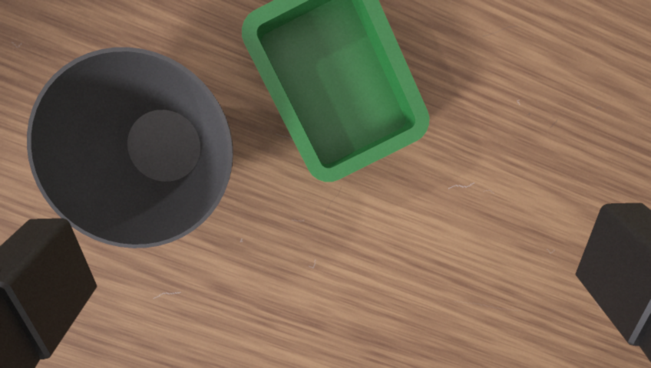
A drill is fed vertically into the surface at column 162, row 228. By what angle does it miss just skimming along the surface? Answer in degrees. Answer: 22°
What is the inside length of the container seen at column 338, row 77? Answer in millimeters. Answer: 76 millimeters
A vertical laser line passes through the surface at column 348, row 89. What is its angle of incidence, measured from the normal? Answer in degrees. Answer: 0°
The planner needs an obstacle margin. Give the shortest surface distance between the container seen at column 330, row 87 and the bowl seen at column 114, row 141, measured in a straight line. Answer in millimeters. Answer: 24 millimeters
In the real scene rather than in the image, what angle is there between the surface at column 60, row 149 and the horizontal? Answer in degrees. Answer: 66°
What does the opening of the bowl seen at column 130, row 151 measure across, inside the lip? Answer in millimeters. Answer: 85 millimeters
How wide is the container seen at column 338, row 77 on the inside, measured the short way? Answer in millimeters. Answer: 52 millimeters
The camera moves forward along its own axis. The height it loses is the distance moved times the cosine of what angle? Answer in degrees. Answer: 9°
